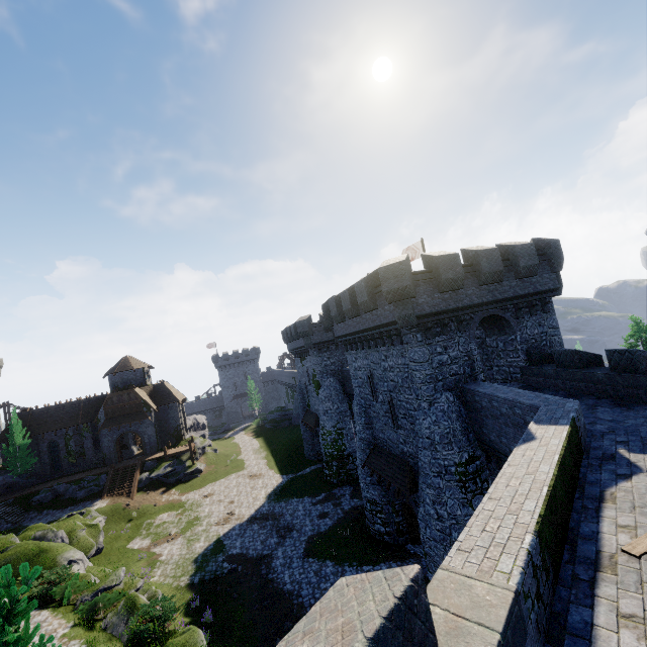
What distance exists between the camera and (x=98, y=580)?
69.9 ft

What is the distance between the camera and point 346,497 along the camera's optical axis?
29.4 m

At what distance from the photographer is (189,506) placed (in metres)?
33.5

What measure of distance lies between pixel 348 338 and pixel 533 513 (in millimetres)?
17803

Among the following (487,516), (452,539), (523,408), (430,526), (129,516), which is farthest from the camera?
(129,516)

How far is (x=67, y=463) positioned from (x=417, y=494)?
47.1 metres

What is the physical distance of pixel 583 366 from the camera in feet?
47.0

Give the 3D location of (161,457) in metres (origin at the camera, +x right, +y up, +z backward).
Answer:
(-21.63, -17.86, -43.12)

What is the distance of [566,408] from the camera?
32.0ft

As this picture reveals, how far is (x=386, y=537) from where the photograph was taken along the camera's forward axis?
2186 cm

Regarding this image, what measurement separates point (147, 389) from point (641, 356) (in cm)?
5202

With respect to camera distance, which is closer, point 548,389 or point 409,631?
point 409,631

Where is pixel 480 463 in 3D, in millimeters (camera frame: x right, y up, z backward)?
(7551, -6726, -15539)

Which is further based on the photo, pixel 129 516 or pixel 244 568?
pixel 129 516

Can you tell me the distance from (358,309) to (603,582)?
16.0 meters

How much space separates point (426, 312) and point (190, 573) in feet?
77.3

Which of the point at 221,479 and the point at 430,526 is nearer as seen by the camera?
the point at 430,526

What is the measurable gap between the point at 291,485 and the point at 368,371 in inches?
785

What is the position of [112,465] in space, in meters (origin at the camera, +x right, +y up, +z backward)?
(-25.74, -17.34, -39.50)

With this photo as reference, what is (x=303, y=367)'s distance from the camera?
39688 millimetres

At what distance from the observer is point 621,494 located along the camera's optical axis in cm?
687

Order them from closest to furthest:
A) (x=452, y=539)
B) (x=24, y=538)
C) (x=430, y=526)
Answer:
1. (x=452, y=539)
2. (x=430, y=526)
3. (x=24, y=538)

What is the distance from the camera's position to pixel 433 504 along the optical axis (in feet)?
50.6
